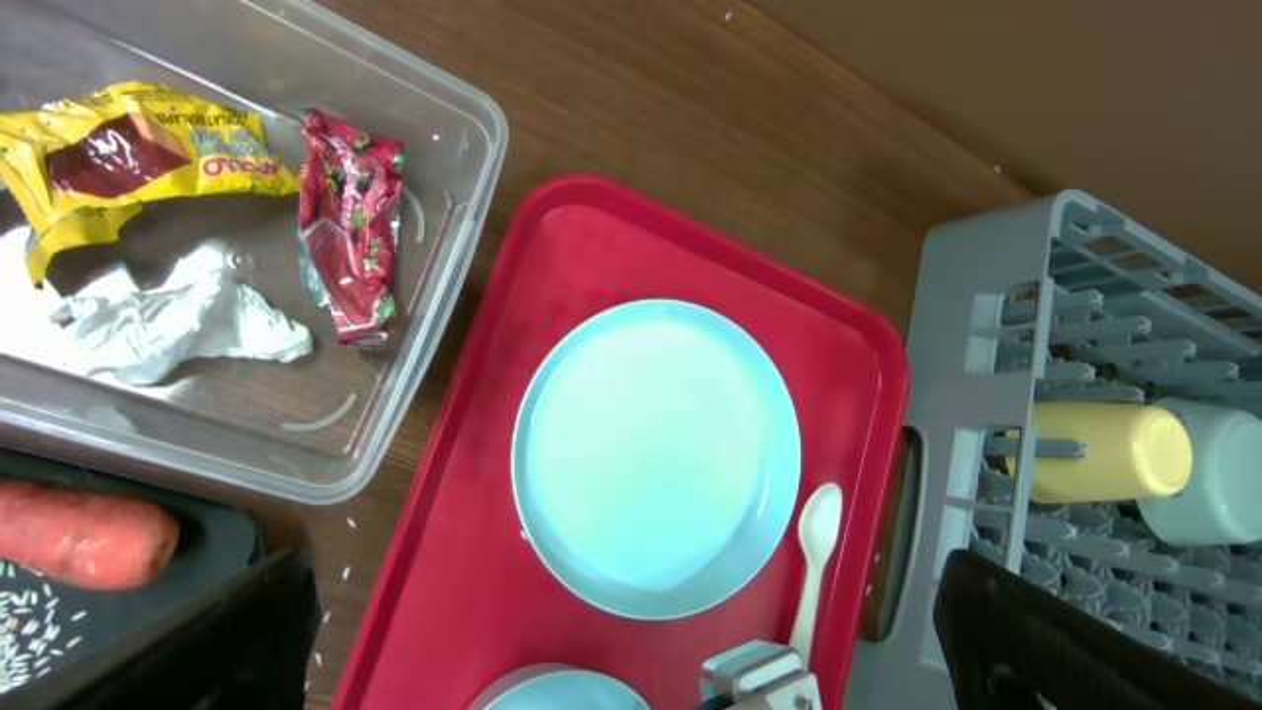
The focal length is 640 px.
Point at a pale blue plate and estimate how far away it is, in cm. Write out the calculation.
Position in the image: (655, 436)
Edge pixels: (656, 300), (656, 618)
Size in the image = 618 - 300 = 318 px
Actual size ≈ 18.6 cm
Depth = focal length * actual size / size in the image = 640 * 18.6 / 318 = 37.4 cm
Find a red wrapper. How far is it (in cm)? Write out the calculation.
Position in the image: (351, 170)
Edge pixels: (343, 343), (353, 126)
Size in the image = sqrt((353 - 343)^2 + (343 - 126)^2) = 217 px
Actual size ≈ 11.0 cm
Depth = focal length * actual size / size in the image = 640 * 11.0 / 217 = 32.4 cm
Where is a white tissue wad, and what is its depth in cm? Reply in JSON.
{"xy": [204, 316], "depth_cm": 30.0}
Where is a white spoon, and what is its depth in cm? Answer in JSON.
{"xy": [821, 513], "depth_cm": 42.4}
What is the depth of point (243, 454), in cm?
30.1
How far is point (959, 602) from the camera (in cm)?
8.9
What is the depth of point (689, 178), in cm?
42.8
